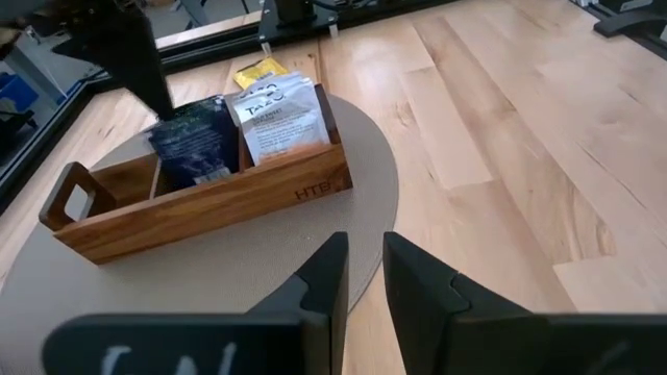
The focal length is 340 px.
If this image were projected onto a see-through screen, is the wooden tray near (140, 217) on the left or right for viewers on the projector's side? left
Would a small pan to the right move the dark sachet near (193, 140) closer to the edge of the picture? yes
